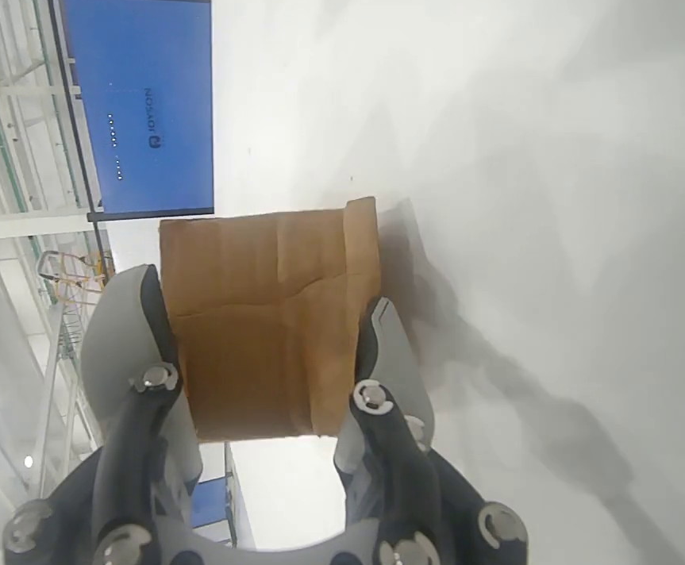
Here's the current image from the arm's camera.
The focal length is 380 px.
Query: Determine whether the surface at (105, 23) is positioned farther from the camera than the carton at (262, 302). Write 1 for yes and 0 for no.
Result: 1
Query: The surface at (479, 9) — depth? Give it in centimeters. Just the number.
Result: 11.5
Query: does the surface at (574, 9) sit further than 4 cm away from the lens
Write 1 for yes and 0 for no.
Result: 1
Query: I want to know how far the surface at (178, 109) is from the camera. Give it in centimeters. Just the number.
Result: 275.6
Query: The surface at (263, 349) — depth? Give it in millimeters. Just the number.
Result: 129
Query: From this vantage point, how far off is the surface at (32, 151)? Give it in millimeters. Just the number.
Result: 4292
